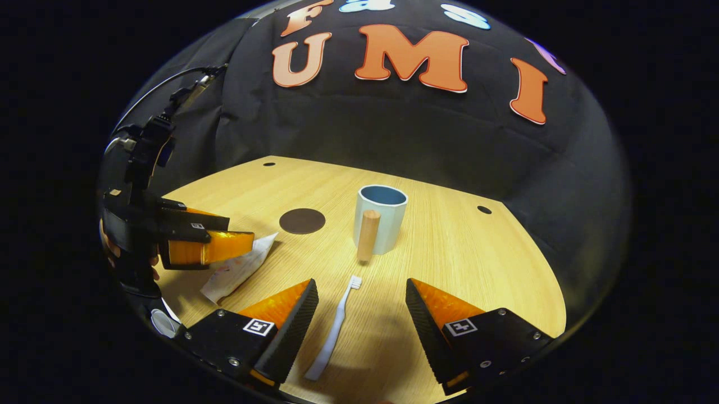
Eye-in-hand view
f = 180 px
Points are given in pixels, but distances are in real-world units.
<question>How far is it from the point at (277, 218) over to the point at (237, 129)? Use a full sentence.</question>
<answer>The actual distance between the point at (277, 218) and the point at (237, 129) is close to 24.3 inches.</answer>
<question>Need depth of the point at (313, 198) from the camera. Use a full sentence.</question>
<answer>From the viewpoint of this photo, the point at (313, 198) is 17.0 inches away.</answer>
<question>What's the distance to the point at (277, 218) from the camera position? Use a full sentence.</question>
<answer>Looking through the camera, the point at (277, 218) is about 13.3 inches away.</answer>
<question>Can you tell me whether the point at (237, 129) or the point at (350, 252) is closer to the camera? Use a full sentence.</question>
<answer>Of the point at (237, 129) and the point at (350, 252), nearest the camera position is the point at (350, 252).</answer>
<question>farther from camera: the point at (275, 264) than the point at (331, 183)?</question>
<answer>No</answer>
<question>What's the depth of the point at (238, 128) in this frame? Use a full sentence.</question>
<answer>In camera coordinates, the point at (238, 128) has a depth of 23.0 inches.</answer>
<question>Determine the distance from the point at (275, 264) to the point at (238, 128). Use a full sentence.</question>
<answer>The segment joining the point at (275, 264) and the point at (238, 128) has a length of 29.0 inches.</answer>
